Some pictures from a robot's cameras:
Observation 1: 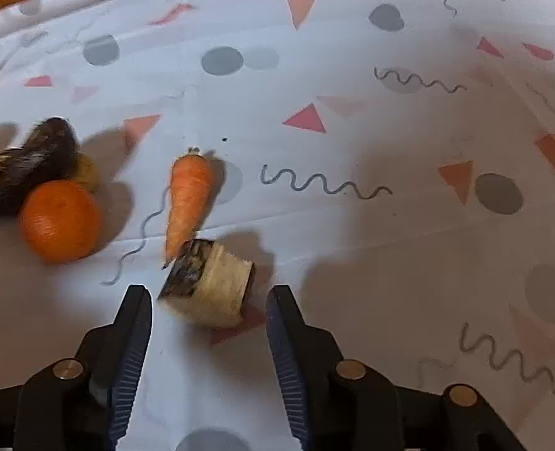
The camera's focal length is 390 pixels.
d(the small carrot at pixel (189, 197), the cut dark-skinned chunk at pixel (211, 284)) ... 0.060 m
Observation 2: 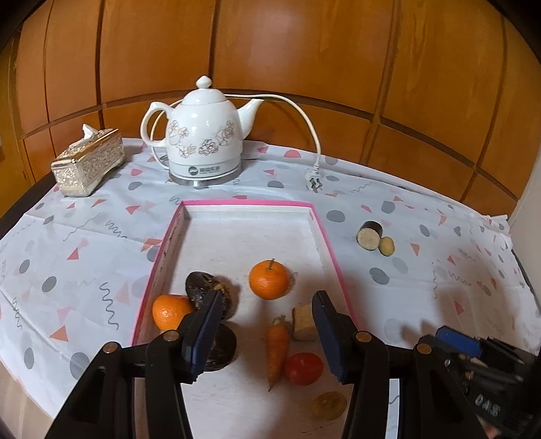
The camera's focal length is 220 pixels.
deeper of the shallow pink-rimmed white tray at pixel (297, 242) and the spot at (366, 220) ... The spot at (366, 220)
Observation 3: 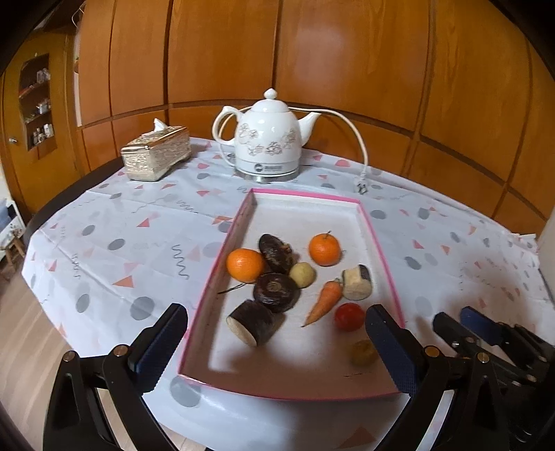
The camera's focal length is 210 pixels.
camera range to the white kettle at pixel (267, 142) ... 0.386 m
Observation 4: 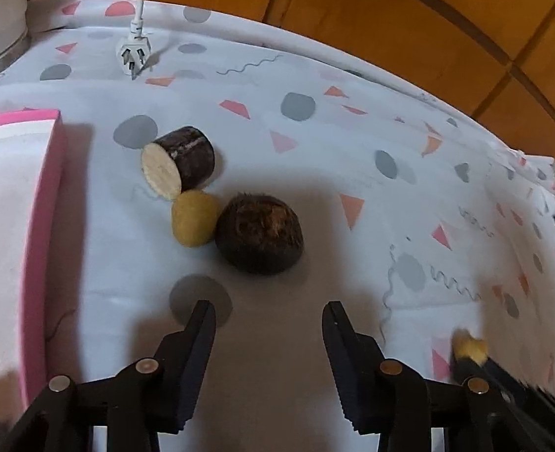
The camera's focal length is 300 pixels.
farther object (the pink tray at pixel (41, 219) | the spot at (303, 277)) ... The spot at (303, 277)
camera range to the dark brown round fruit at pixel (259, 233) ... 0.150 m
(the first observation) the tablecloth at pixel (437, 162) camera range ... 0.204 m
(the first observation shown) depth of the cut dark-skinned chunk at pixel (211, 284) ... 0.136 m
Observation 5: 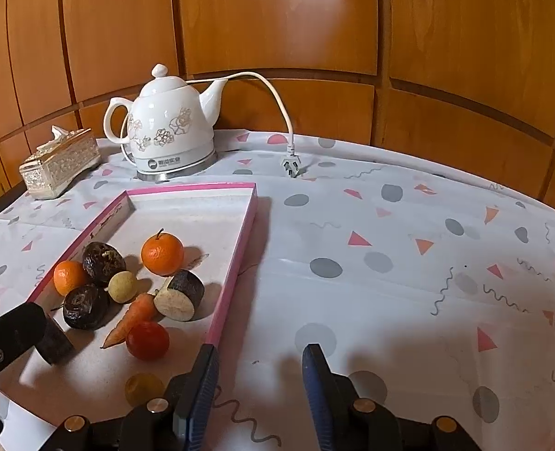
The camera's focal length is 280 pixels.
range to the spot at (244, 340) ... 0.189 m
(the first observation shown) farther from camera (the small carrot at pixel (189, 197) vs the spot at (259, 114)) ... The spot at (259, 114)
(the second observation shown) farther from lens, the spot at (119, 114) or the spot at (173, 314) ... The spot at (119, 114)
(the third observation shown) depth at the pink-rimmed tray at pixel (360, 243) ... 0.298 m
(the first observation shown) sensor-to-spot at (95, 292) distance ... 0.163 m
